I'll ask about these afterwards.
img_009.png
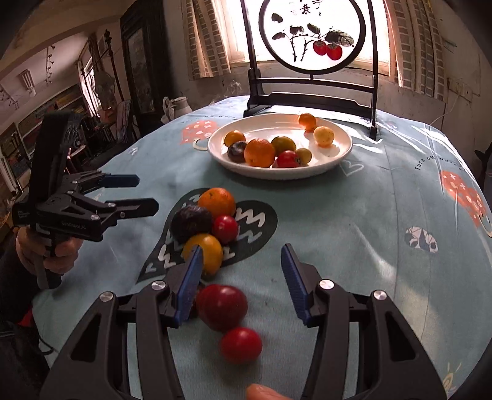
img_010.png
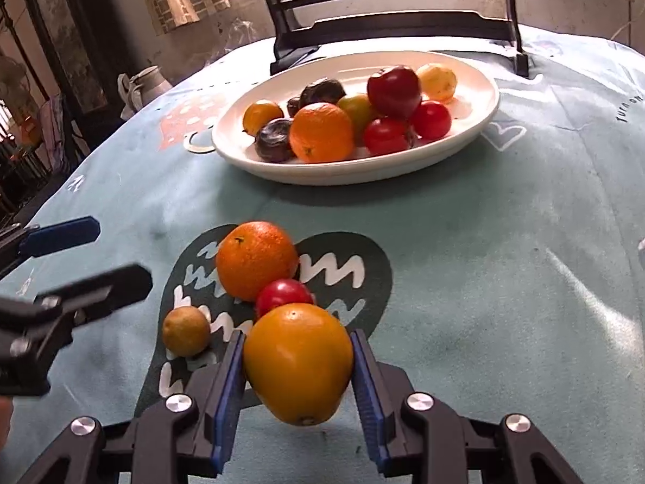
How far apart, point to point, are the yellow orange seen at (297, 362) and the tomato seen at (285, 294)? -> 2.3 in
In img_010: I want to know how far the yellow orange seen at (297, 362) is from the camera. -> 3.7 in
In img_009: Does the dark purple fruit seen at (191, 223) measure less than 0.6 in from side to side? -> no
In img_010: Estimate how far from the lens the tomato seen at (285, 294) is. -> 5.9 in
